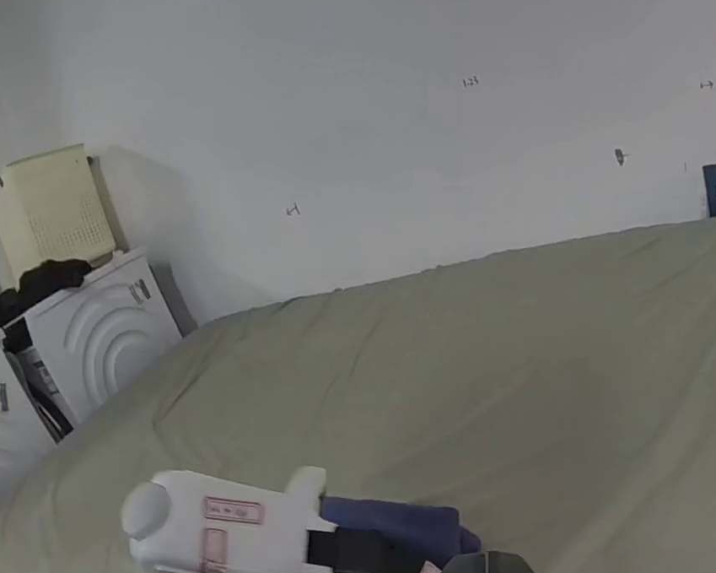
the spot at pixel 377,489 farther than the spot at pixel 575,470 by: 0.1 metres
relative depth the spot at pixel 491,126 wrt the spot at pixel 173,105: -0.4 metres
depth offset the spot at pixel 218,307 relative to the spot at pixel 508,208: 0.6 metres
